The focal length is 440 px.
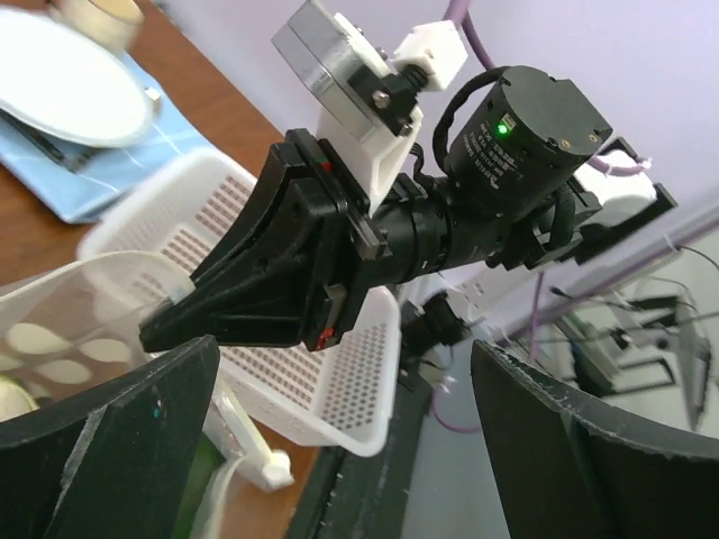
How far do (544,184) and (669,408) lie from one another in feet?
8.54

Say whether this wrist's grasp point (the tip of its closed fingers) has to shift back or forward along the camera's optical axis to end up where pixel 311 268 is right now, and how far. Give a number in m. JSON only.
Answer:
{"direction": "forward", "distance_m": 0.054}

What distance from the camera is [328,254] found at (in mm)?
198

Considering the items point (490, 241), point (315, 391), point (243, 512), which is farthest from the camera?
point (315, 391)

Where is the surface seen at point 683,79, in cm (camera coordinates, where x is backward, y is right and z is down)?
(-70.5, 51.6, -31.6)

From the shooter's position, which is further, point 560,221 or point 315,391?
point 315,391

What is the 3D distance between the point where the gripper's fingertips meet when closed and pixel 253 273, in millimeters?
72

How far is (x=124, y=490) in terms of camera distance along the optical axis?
3.44 inches

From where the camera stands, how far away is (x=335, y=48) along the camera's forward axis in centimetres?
14.9

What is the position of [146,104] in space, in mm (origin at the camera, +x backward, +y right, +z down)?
(-587, -298, -228)

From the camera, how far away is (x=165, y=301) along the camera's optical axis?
217 millimetres

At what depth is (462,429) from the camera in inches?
29.92

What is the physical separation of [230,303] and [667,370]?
2.54m

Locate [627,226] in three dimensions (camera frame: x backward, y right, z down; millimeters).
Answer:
(-460, 276, -50)

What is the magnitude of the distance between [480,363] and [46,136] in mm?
570

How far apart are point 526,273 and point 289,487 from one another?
0.40 meters

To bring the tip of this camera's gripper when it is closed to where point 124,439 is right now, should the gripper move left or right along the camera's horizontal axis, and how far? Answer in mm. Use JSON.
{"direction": "left", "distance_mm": 40}

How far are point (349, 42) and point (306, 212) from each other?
0.212 feet

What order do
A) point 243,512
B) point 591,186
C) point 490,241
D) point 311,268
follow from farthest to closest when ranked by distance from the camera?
point 243,512
point 591,186
point 490,241
point 311,268

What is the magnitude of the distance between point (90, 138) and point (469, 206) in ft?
1.54

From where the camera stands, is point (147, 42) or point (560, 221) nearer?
point (560, 221)

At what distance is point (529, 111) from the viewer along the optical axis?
7.53 inches

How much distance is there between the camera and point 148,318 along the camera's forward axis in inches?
8.59

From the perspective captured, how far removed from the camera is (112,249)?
39.5cm

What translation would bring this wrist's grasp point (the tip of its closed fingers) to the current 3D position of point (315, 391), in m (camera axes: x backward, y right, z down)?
(-0.424, -0.059, 0.130)

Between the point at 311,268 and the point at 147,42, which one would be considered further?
the point at 147,42

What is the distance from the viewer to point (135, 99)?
1.909ft
